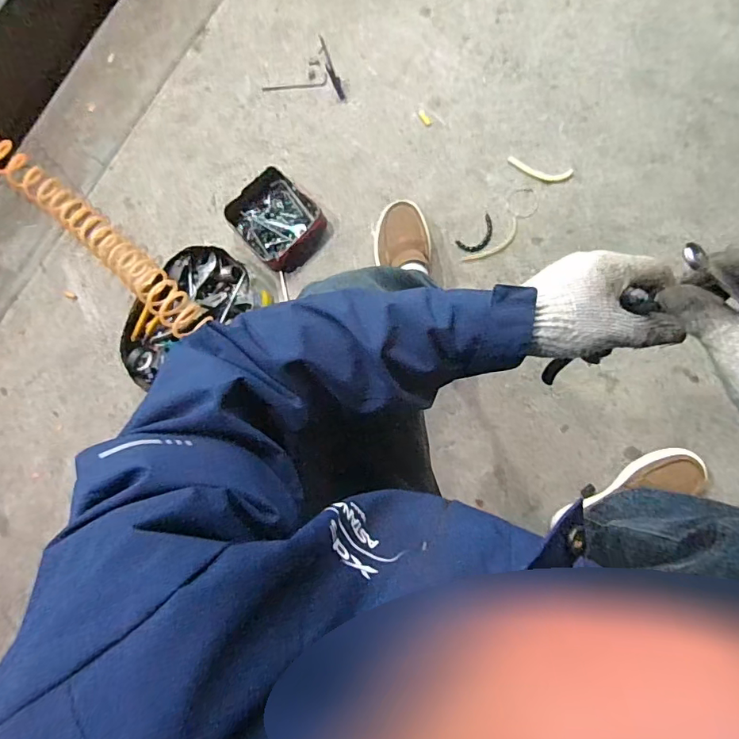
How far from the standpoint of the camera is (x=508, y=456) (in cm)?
90.0

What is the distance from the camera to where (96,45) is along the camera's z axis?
3.721 feet

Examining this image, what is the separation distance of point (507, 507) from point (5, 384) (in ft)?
3.57

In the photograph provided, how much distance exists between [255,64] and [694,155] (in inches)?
34.69

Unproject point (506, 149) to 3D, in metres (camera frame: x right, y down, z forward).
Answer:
(0.266, -0.428, 0.950)

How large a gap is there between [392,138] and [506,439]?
0.63 metres

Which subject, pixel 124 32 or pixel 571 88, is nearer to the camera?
pixel 571 88

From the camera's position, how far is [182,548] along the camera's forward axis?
0.21 m

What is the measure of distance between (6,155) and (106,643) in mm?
1170

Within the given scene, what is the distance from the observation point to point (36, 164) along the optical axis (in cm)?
107.1

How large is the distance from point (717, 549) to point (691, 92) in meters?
0.87

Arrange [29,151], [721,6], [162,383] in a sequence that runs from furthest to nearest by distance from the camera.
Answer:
[29,151], [721,6], [162,383]

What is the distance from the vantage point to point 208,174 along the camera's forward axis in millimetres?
1042

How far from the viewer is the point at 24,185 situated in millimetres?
1023

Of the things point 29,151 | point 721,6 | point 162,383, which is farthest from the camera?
point 29,151

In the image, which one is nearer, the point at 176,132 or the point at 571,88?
the point at 571,88

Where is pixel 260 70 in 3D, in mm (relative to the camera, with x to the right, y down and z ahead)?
(-228, -625, 1022)

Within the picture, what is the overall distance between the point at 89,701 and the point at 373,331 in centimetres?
27.1

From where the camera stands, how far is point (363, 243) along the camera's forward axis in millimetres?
975

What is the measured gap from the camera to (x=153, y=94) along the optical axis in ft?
3.53

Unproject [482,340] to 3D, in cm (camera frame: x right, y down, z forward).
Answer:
(9.0, -2.3, 38.8)

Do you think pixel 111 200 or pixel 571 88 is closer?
pixel 571 88

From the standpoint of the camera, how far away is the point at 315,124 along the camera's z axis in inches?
39.62
